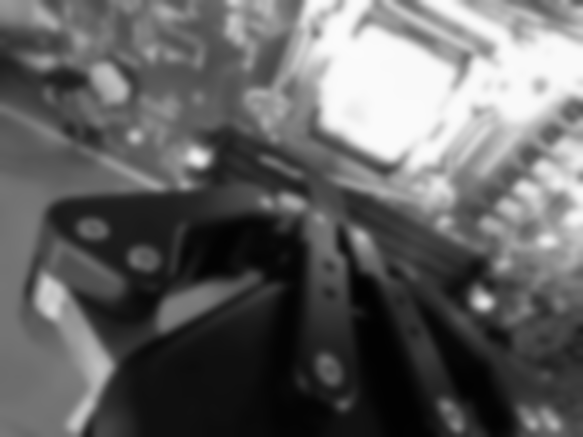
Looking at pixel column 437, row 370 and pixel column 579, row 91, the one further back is pixel column 579, row 91.
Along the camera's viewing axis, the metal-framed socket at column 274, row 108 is 15.4 centimeters out.
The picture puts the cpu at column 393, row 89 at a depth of 13.6 centimeters.
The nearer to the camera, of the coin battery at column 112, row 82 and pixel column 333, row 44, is pixel column 333, row 44.
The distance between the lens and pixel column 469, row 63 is 12.6 centimeters.
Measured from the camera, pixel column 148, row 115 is 17.9 centimeters away.
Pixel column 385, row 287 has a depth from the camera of 9.9 centimeters.
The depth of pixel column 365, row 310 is 9.8 centimeters.
